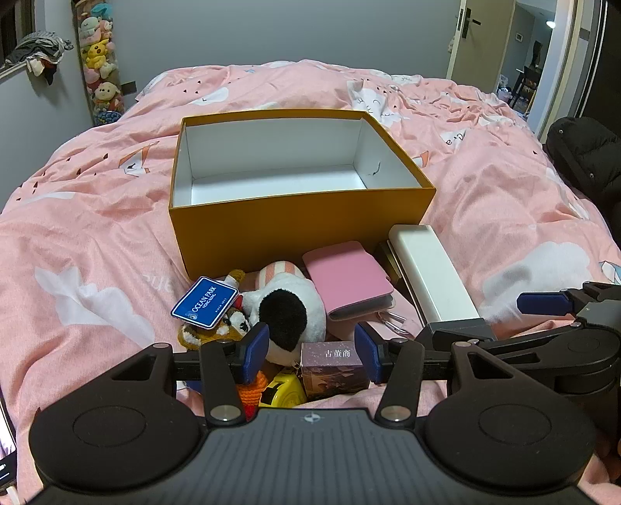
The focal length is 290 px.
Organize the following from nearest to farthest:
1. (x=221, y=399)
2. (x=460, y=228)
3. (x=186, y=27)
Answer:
(x=221, y=399) < (x=460, y=228) < (x=186, y=27)

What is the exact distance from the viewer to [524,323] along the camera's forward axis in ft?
0.736

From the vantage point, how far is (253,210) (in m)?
0.269

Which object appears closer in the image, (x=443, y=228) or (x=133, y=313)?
(x=133, y=313)

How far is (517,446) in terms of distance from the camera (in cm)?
3.9

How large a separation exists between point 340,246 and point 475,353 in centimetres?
26.0

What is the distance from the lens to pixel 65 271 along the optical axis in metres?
0.227

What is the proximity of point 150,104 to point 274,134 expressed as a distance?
0.474 metres

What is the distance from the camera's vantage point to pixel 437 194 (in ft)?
1.262

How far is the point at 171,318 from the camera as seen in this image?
259 millimetres

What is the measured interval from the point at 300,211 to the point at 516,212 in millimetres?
281

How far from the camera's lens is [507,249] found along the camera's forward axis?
0.284m

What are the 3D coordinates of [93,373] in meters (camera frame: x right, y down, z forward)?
(-0.169, 0.088, 0.165)

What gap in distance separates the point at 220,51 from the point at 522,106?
428.3 cm

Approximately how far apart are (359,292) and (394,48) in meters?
2.233

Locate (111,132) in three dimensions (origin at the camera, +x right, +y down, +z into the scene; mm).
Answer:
(-437, -280, 479)

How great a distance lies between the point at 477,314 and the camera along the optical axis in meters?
0.274

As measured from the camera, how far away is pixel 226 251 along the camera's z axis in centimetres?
30.2

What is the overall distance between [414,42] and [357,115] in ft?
6.536

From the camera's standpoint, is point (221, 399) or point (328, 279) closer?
point (221, 399)

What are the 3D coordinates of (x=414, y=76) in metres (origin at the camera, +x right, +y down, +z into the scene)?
(0.471, -0.835, 1.067)

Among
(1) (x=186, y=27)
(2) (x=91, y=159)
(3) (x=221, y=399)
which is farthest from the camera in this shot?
(1) (x=186, y=27)
